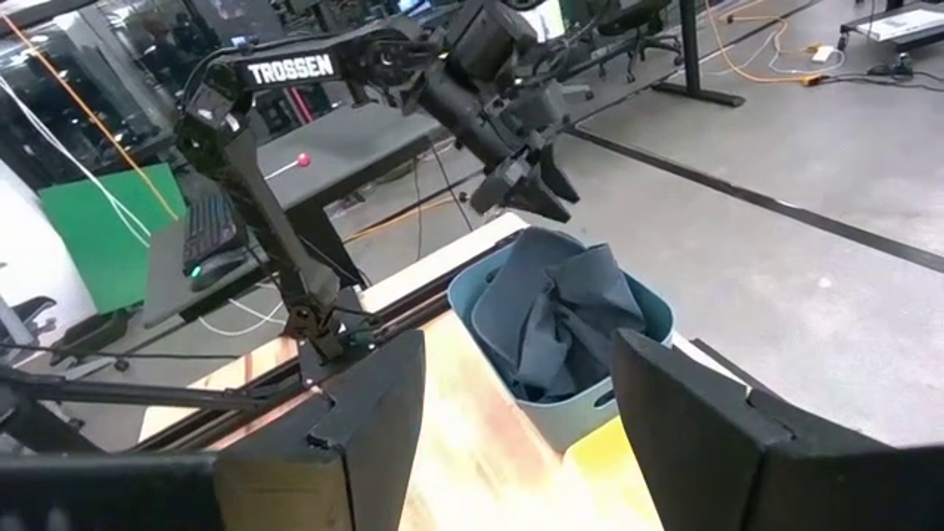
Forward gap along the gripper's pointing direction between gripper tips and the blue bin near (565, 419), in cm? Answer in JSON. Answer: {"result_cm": 29.1}
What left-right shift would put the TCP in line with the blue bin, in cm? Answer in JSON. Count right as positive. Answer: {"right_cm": 7.1}
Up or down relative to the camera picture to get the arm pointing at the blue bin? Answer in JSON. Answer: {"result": "down"}
